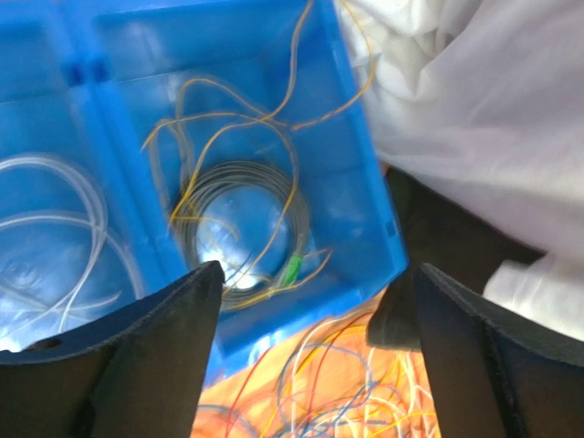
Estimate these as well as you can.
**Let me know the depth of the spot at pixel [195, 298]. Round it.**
0.12 meters.

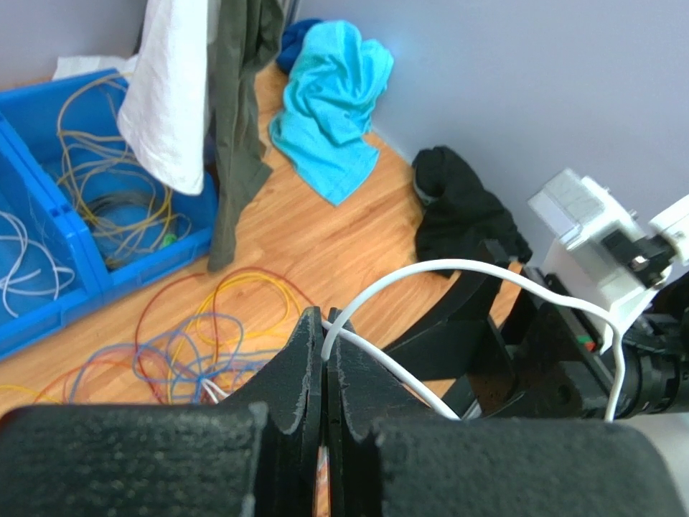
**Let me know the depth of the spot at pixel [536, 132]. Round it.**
0.72 meters.

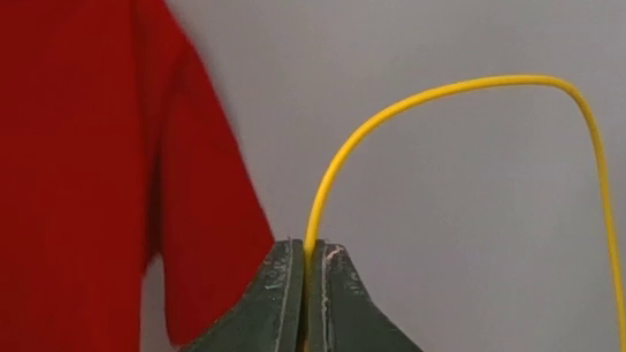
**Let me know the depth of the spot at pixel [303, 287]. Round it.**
0.12 meters.

